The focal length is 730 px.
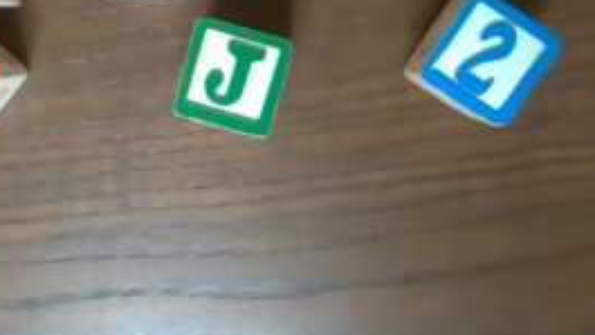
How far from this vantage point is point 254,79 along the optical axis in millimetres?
220

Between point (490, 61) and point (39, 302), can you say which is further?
point (39, 302)

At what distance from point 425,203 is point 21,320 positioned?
15.3 cm

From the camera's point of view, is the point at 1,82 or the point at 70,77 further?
the point at 70,77

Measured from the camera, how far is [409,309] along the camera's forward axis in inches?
10.44

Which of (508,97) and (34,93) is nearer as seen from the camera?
(508,97)

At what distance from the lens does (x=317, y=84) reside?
0.822 feet

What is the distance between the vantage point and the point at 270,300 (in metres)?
0.263

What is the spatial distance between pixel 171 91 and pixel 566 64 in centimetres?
12.9

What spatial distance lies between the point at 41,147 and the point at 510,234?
0.543ft

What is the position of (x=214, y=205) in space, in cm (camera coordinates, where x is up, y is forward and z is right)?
(-1.3, 25.6, -3.0)

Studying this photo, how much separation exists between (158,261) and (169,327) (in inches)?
0.99

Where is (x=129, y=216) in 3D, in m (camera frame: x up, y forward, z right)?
(-0.018, 0.255, -0.060)

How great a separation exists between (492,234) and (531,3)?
0.077 metres

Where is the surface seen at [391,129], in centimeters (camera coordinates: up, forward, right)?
(1.3, 25.4, 3.0)

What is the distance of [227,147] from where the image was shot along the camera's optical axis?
253mm

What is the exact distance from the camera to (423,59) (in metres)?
0.229

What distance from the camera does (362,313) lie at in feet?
0.868

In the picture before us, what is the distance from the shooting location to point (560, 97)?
0.255 meters

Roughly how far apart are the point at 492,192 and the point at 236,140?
0.088 metres

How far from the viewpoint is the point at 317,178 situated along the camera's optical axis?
10.08 inches
